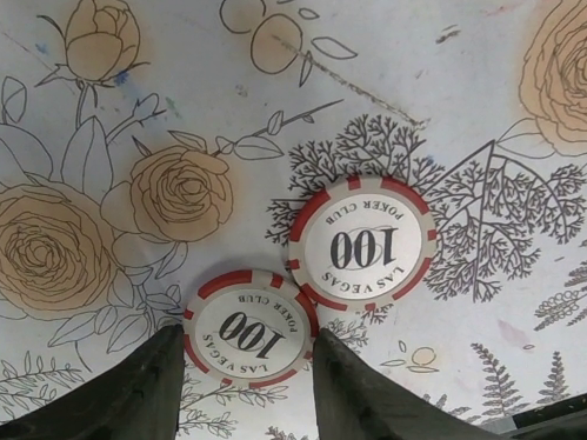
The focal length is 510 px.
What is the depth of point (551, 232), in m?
0.14
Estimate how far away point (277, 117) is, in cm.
12.2
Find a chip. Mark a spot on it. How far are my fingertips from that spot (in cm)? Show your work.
Where the fingertips would meet: at (245, 337), depth ~ 14.9 cm
Chip: at (252, 327), depth ~ 14.5 cm
Ahead = object depth - fingertip depth = 14.5 - 14.9 = -0.4 cm
Right of the fingertips ~ 0.2 cm
Down from the fingertips ~ -0.3 cm
Straight-line distance = sqrt(ahead**2 + right**2 + down**2) = sqrt((-0.4)**2 + 0.2**2 + (-0.3)**2) = 0.5 cm
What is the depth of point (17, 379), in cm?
15.7
